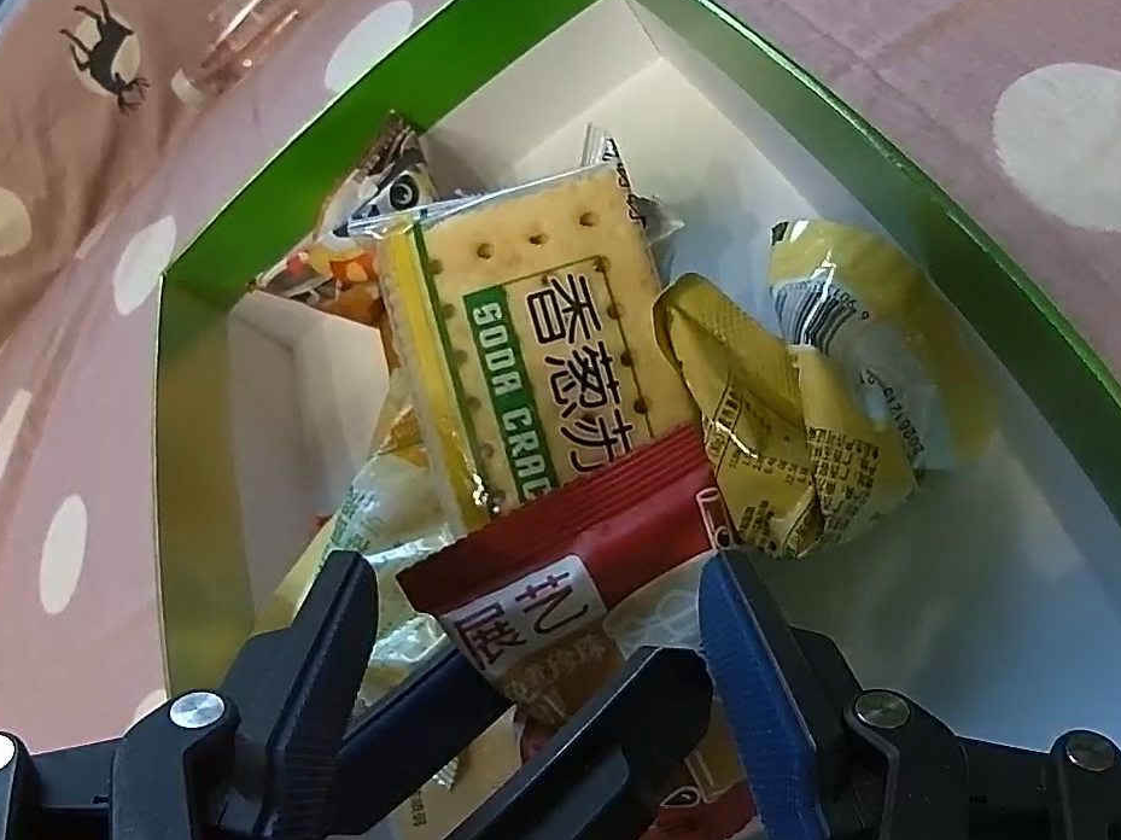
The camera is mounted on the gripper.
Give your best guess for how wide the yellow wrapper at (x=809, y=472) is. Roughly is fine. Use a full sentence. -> The real-world width of the yellow wrapper at (x=809, y=472) is close to 30 millimetres.
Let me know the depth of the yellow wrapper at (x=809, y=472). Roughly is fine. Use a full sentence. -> From the look of it, the yellow wrapper at (x=809, y=472) is 134 millimetres from the camera.
